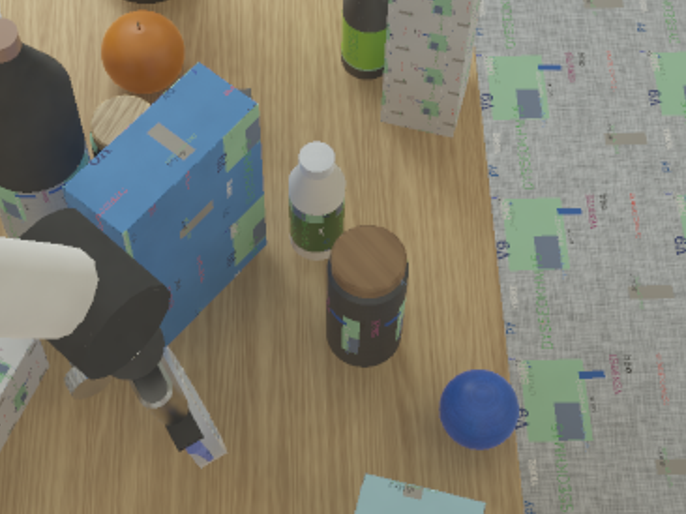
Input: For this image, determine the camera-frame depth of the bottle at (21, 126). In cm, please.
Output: The camera is 111 centimeters from the bottle at (21, 126).
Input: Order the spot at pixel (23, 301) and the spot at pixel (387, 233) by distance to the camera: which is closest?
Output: That would be the spot at pixel (23, 301).
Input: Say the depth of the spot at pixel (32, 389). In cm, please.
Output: About 126 centimeters.
